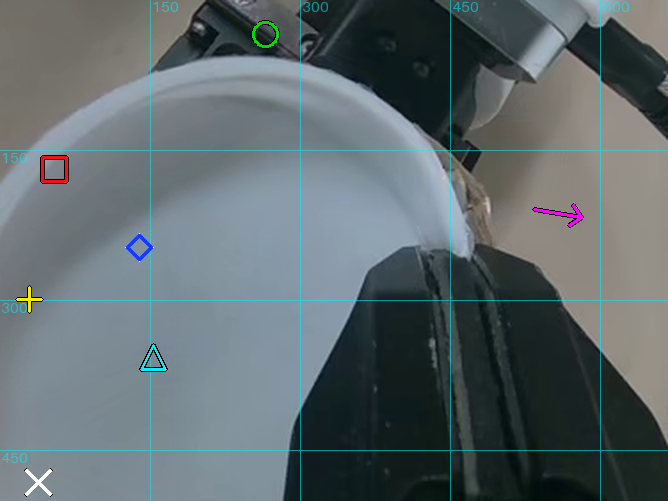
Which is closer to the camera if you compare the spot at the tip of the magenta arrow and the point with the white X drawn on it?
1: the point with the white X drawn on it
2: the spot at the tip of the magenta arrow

1

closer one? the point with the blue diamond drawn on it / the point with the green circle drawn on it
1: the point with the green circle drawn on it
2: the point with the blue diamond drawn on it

2

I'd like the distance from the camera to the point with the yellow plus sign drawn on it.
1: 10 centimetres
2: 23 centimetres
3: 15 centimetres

1

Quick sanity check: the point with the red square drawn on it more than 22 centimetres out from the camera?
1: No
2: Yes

1

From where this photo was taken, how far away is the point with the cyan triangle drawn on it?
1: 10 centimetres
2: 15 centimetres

1

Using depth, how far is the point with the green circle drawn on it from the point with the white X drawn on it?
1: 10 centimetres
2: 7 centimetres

1

